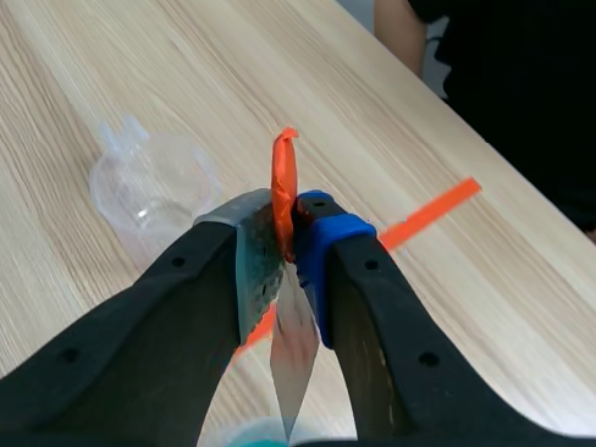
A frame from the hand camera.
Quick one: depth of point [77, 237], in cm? The camera is 43.6 cm from point [77, 237].
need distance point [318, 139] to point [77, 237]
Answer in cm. Estimated: 26.2 cm.
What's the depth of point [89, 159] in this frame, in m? The camera is 0.478 m from point [89, 159].
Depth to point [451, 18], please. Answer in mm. Looks like 702 mm.
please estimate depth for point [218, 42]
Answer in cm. Maybe 59.5 cm.
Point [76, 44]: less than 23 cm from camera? No
